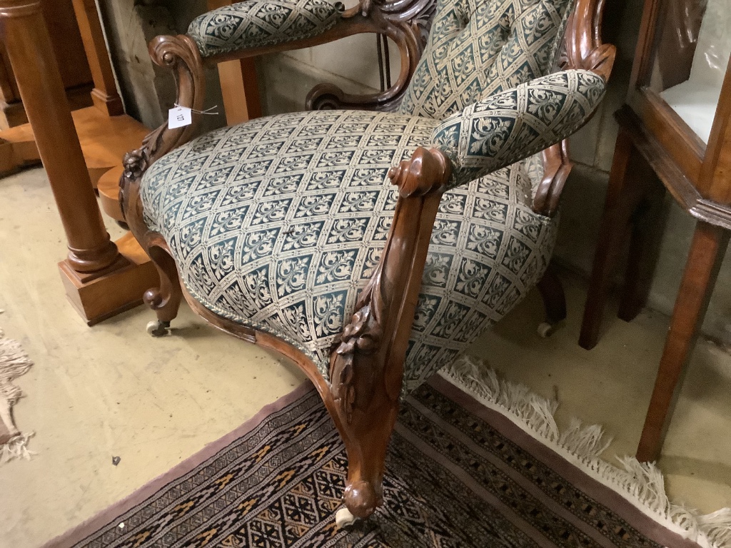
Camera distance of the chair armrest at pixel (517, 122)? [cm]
It's about 139.5 centimeters away.

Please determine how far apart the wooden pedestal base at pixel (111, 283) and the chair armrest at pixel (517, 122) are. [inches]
Close to 47.9 inches.

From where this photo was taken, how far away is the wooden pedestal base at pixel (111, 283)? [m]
Roughly 2.240 meters from the viewpoint.

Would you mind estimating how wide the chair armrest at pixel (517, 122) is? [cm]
Close to 10.2 centimeters.

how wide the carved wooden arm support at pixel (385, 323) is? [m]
Something like 0.089 meters.

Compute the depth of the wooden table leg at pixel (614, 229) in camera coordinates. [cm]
Approximately 191.5 centimeters.

